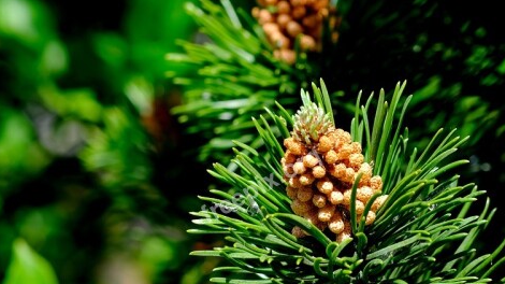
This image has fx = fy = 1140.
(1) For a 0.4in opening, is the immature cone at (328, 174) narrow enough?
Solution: No.
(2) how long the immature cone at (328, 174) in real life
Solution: 1.5in.
